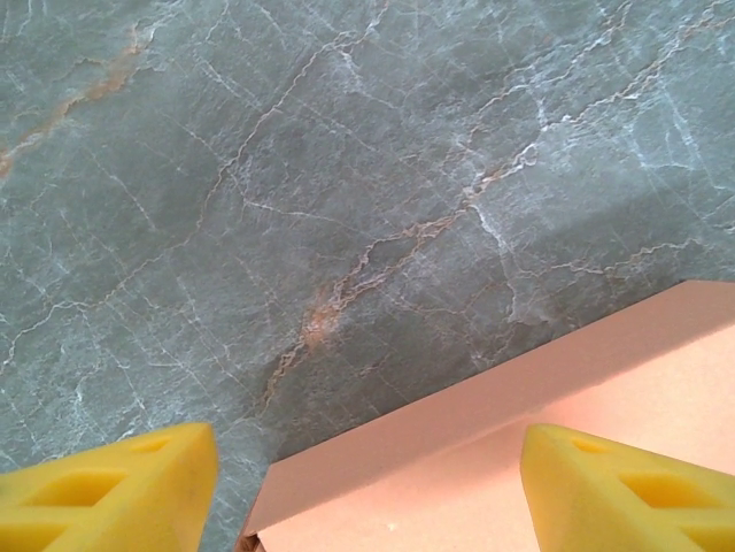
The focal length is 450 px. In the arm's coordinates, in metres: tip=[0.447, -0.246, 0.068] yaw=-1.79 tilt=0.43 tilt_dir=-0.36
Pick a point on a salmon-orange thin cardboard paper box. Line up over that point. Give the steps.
Salmon-orange thin cardboard paper box: pixel (425, 477)
Spot straight below the gripper: (359, 380)
Gap right in the picture ≈ 0.014 m
Gap up in the picture ≈ -0.013 m
Picture right, in the arm's axes = (cos(yaw), sin(yaw)) = (cos(-1.79), sin(-1.79)) = (-0.217, -0.976)
Picture up, in the arm's axes = (-sin(yaw), cos(yaw)) = (0.976, -0.217)
Move = gap right * picture right + gap up * picture up = 0.014 * (-0.217, -0.976) + (-0.013) * (0.976, -0.217) = (-0.016, -0.011) m
New position = tip + move = (0.447, -0.246) + (-0.016, -0.011) = (0.431, -0.257) m
Length of the move = sqrt((-0.016)^2 + (-0.011)^2) = 0.019 m
Lined up before moving (within 0.02 m)? 0.019 < 0.02, so yes
